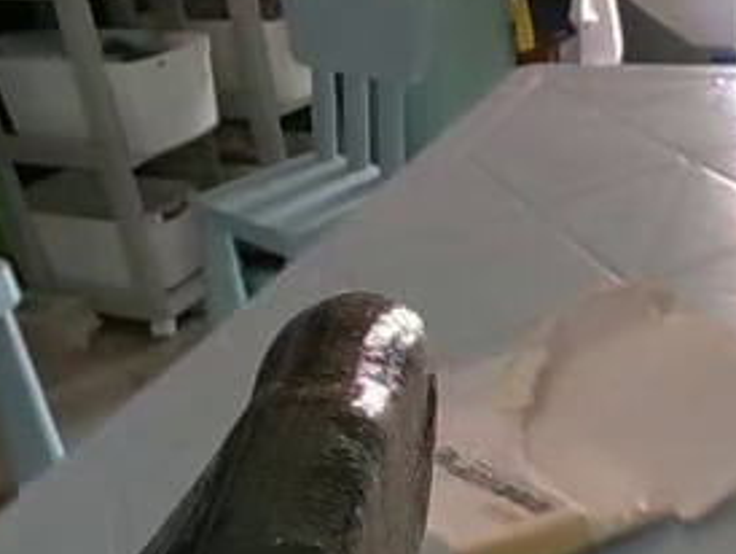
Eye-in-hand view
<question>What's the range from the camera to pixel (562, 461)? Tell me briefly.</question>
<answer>Around 35.2 cm.</answer>
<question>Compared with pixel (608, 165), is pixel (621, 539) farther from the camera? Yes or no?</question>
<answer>No.</answer>
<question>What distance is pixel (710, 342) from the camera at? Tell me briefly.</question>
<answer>It's about 40.4 cm away.</answer>
